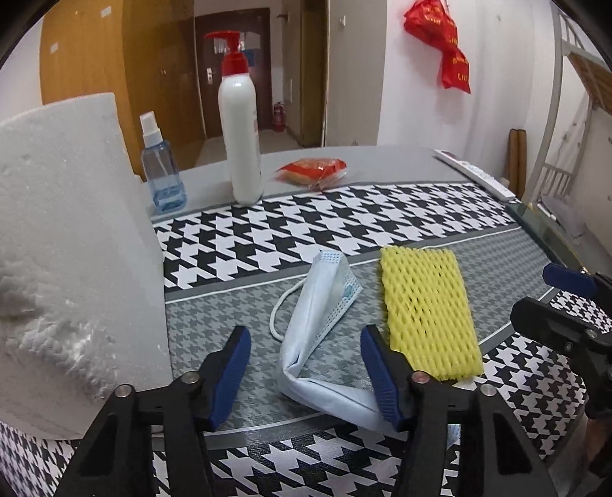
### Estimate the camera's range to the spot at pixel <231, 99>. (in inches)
about 7.7 in

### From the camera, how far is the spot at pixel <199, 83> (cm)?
about 264.9 cm

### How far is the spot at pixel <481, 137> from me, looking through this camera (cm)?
about 133.3 cm

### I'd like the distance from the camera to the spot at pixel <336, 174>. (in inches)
about 11.7 in

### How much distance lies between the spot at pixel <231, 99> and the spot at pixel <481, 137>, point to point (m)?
about 1.921 m

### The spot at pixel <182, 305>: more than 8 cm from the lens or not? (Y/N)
Y

